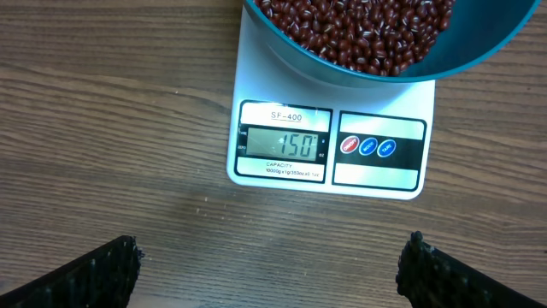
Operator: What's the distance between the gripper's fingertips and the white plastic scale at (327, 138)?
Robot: around 128 millimetres
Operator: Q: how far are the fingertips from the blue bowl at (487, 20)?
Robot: around 170 millimetres
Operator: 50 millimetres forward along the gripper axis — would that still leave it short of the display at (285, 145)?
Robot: yes
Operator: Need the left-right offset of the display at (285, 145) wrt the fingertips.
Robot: right 9 millimetres
